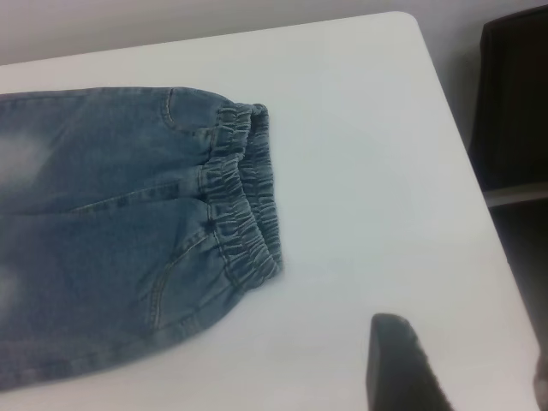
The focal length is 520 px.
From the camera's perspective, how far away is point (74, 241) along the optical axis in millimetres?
530

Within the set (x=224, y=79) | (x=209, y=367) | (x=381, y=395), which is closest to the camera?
(x=381, y=395)

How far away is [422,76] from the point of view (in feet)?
2.001

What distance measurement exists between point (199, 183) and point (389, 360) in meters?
0.467

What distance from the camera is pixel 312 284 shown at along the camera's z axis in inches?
18.73

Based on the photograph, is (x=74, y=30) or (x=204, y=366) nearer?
(x=204, y=366)

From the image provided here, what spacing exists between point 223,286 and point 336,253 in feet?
0.359

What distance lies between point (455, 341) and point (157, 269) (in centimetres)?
27.5

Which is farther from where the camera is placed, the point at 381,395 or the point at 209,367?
the point at 209,367

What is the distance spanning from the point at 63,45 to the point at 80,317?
1.488 ft

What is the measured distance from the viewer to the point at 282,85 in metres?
0.629

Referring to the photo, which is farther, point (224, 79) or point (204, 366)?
point (224, 79)

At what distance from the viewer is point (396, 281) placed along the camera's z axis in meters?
0.469

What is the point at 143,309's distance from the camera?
1.568 feet

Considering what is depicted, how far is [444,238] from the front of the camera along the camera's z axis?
48.8 cm

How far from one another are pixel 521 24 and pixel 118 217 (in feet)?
1.977

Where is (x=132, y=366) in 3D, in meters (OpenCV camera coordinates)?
(-0.118, 0.135, 0.452)

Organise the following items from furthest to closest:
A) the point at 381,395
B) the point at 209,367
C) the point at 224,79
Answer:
the point at 224,79, the point at 209,367, the point at 381,395

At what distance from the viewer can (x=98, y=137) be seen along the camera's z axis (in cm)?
61.0

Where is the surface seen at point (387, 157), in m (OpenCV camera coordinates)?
(0.124, -0.055, 0.548)

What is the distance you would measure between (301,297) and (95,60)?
44.3 cm

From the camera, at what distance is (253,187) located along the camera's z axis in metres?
0.544

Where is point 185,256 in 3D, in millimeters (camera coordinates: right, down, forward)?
(-81, 45, 504)
